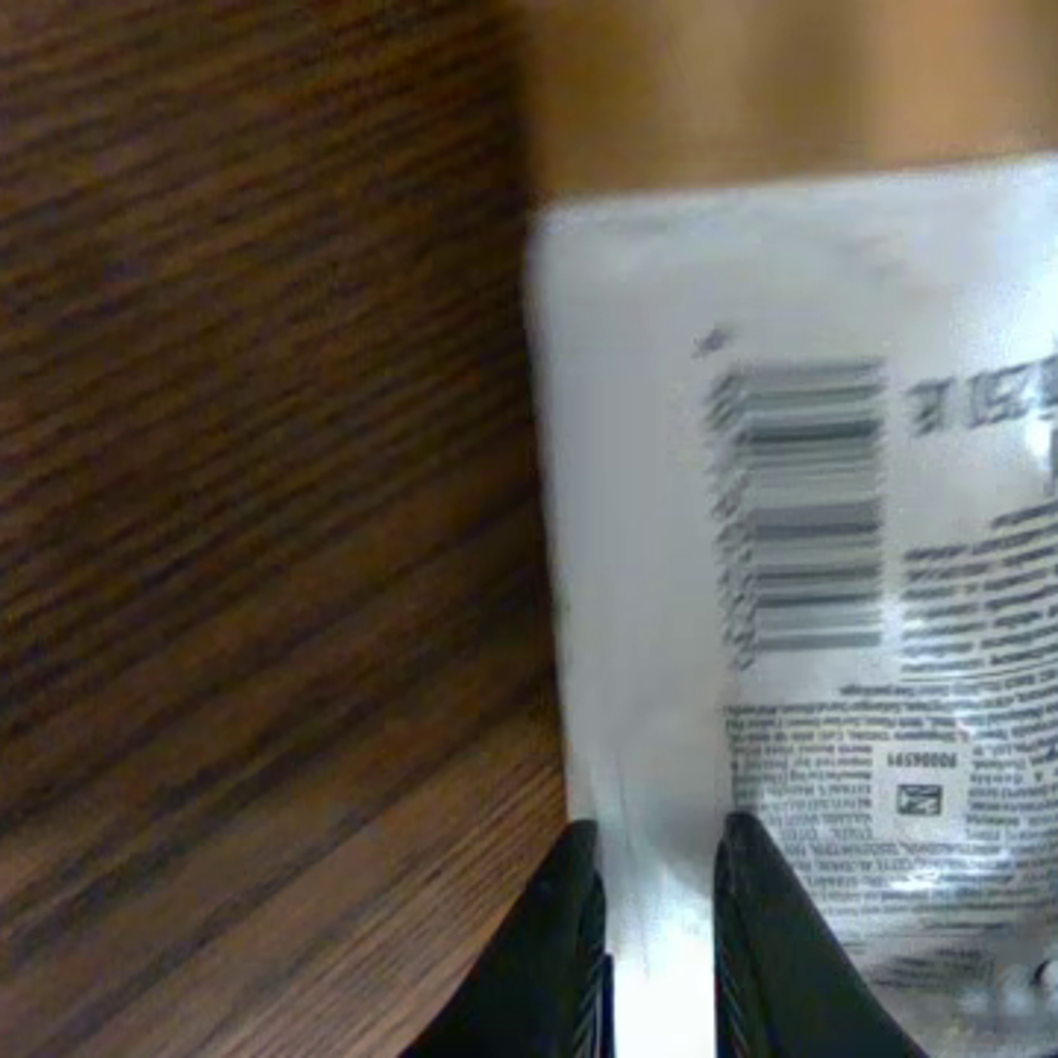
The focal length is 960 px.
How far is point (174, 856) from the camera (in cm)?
8.9
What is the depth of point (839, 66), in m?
0.076
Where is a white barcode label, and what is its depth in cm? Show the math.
Position in the image: (794, 415)
Endpoints: (794, 369), (807, 651)
Apparent size = √((807 − 794)² + (651 − 369)²) = 282 px
True size ≈ 2.5 cm
Distance from the camera = focal length × true size ÷ apparent size = 960 × 2.5 ÷ 282 = 8.5 cm
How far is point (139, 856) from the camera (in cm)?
8.7
